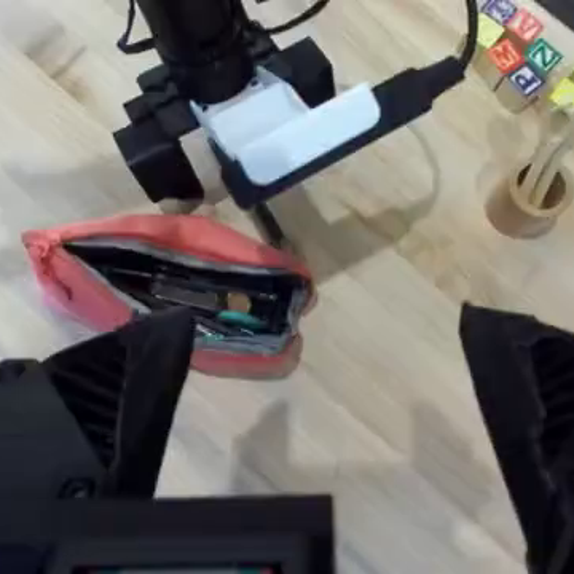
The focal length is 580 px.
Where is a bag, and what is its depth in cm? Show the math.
Location: (123, 265)
Edges: (44, 229), (296, 332)
Span in the image = sqrt((296 - 44)**2 + (332 - 229)**2) = 272 px
Physical span ~ 20.2 cm
Depth = focal length * physical span / span in the image = 580 * 20.2 / 272 = 43.1 cm
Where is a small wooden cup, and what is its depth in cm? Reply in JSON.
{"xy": [525, 220], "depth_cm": 51.1}
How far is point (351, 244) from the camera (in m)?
0.534
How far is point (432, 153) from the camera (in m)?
0.564
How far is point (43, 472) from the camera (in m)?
0.112
